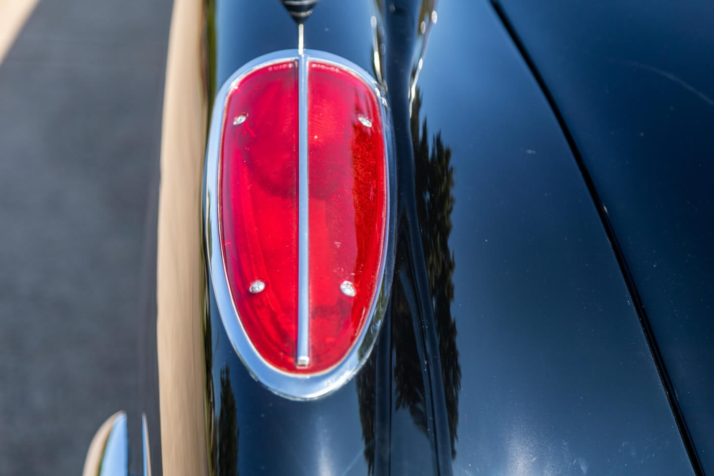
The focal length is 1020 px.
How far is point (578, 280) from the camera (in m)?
0.606
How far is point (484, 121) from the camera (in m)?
0.666
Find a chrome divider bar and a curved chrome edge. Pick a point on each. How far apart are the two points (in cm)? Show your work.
Chrome divider bar: pixel (304, 214), depth ≈ 58.9 cm
Curved chrome edge: pixel (217, 267), depth ≈ 59.5 cm
Difference in the image plane ≈ 6.0 cm
Depth difference = 59.5 − 58.9 = 0.6 cm
Total distance = √(difference in the image plane² + depth difference²) = √(6.0² + 0.6²) = 6.0 cm
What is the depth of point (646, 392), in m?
0.574
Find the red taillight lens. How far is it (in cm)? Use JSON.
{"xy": [279, 217], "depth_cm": 59.7}
